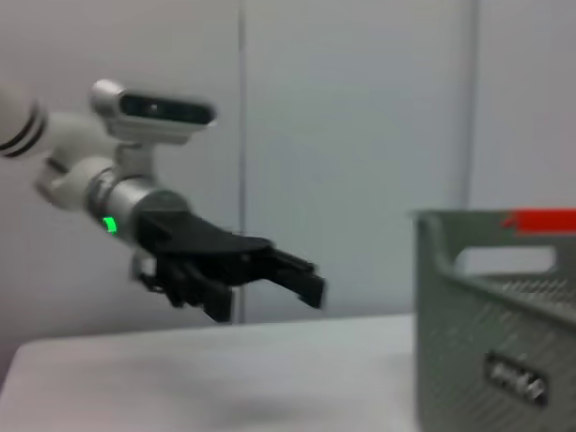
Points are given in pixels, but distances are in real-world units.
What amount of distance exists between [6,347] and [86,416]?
327 mm

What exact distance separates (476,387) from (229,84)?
1.803 feet

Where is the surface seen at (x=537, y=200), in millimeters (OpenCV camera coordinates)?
(327, -20, 746)

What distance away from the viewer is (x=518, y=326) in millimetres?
350

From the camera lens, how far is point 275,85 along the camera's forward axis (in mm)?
817

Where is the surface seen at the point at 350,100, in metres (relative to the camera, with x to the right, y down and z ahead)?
(0.092, -0.172, 0.843)

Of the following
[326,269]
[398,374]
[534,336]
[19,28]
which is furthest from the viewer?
[326,269]

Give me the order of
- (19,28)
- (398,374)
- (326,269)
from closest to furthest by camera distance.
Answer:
(398,374) → (19,28) → (326,269)

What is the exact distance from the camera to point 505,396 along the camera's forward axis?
0.368m

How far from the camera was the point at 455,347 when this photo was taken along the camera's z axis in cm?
42.5

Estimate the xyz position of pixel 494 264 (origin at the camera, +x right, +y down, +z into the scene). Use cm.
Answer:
(30.8, 7.2, 84.8)

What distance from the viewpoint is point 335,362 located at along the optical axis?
0.667 m

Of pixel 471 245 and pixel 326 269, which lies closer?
pixel 471 245

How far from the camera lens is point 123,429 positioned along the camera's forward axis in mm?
500

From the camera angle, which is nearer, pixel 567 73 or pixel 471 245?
pixel 471 245

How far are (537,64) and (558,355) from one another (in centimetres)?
52.9

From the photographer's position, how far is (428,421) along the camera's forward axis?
0.477 meters

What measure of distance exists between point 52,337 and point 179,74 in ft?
1.315

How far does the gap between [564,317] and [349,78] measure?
59.2 centimetres

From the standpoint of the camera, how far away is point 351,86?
84.0 centimetres

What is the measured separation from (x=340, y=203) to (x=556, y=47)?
1.162 ft

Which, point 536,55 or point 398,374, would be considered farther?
point 536,55

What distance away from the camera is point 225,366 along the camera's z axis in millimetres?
645
